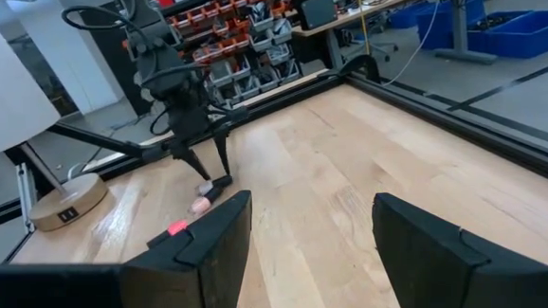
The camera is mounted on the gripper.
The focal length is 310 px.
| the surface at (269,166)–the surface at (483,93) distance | 233 centimeters. |
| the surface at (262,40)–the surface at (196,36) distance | 48 centimeters. |
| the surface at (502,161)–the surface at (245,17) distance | 216 centimeters. |
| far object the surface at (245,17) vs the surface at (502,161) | The surface at (245,17). |
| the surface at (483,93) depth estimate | 219 centimeters. |
